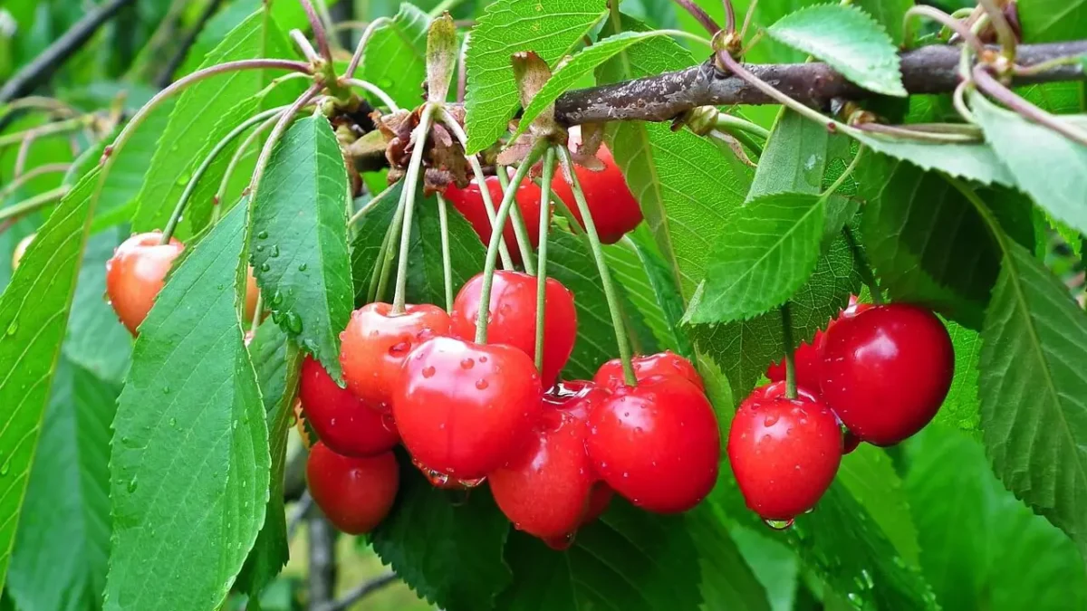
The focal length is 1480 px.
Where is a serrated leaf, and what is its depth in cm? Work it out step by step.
Position in the image: (305, 239)
Edges: (299, 119), (333, 377)
Apparent size = √((333 - 299)² + (377 - 119)²) = 260 px
True size ≈ 4.1 cm
Distance from the camera = focal length × true size / apparent size = 1480 × 4.1 / 260 = 23.3 cm
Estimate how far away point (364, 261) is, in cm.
26.3
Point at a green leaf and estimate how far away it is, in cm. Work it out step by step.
Position in the image: (281, 421)
Edges: (256, 595), (278, 328)
Apparent size = √((278 - 256)² + (595 - 328)²) = 268 px
True size ≈ 4.7 cm
Distance from the camera = focal length × true size / apparent size = 1480 × 4.7 / 268 = 26.0 cm
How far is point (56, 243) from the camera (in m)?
0.268
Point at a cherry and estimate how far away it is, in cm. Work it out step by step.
Position in the image: (466, 405)
Edges: (396, 420), (539, 389)
Apparent size = √((539 - 396)² + (420 - 389)²) = 146 px
True size ≈ 2.1 cm
Distance from the camera = focal length × true size / apparent size = 1480 × 2.1 / 146 = 21.3 cm
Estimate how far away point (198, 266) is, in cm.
24.3
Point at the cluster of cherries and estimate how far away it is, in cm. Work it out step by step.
Position in the image: (839, 405)
Edges: (739, 487), (939, 319)
Apparent size = √((939 - 739)² + (487 - 319)²) = 261 px
True size ≈ 3.8 cm
Distance from the camera = focal length × true size / apparent size = 1480 × 3.8 / 261 = 21.5 cm
